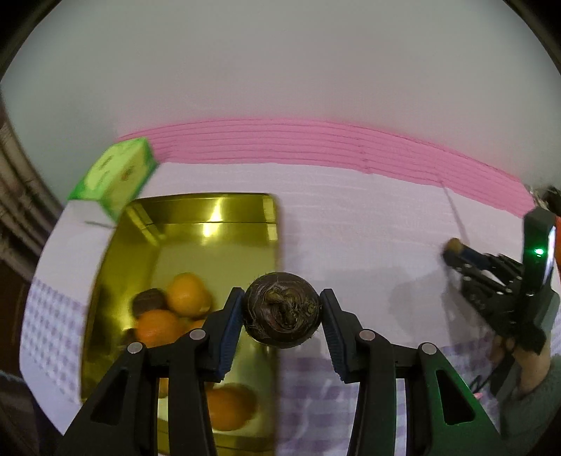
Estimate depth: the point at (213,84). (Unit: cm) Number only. 31.8
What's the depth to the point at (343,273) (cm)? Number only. 21.0
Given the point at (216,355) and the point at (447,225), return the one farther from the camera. point at (447,225)
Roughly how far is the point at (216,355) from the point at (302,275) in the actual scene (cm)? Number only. 14.8
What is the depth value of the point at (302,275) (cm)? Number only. 20.9
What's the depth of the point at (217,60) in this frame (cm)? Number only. 27.5
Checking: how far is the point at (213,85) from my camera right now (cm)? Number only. 31.9
